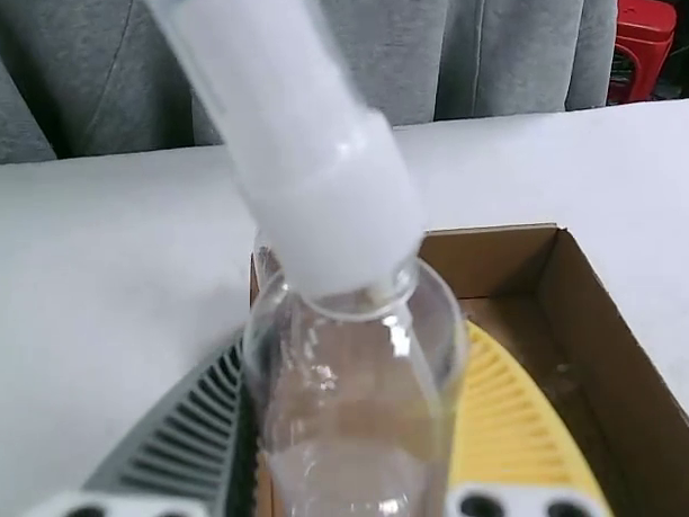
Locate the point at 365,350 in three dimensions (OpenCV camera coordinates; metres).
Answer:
(0.004, 0.016, 0.089)

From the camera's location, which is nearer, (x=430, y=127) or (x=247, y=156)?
(x=247, y=156)

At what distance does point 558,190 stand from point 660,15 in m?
1.31

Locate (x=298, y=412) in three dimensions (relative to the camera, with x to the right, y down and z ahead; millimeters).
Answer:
(-9, 29, 97)

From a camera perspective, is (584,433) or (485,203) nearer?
(584,433)

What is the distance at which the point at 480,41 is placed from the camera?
1.323ft

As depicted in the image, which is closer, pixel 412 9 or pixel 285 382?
pixel 285 382

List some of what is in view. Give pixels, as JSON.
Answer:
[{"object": "clear bottle", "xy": [350, 413]}]

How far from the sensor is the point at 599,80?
0.46m

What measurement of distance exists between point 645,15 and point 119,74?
1.47 m

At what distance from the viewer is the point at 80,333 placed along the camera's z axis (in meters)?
0.29

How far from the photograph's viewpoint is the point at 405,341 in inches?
3.60

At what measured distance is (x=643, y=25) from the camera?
129.0 cm

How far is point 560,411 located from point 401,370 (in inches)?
7.75

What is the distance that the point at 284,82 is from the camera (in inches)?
2.68

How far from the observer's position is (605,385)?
0.24 metres

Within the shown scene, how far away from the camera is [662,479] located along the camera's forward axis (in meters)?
0.20

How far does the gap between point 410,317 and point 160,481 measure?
0.05 metres
